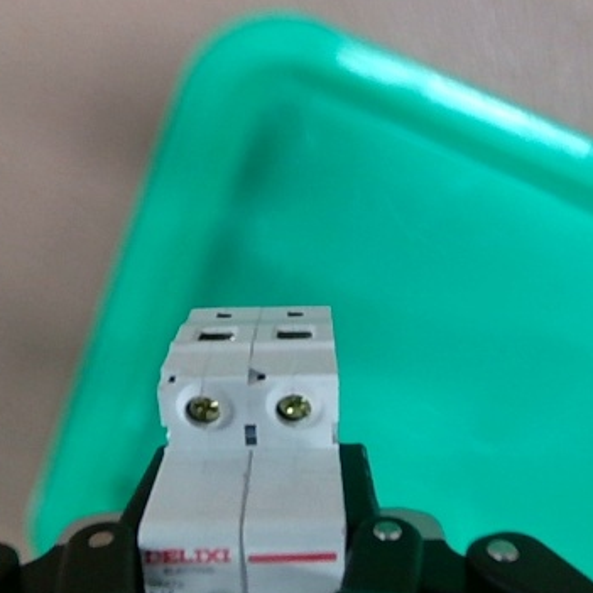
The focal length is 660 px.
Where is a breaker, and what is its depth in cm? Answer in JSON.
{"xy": [240, 534], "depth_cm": 11.0}
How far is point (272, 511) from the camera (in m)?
0.11
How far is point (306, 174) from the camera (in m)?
0.26
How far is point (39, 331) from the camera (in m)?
0.28
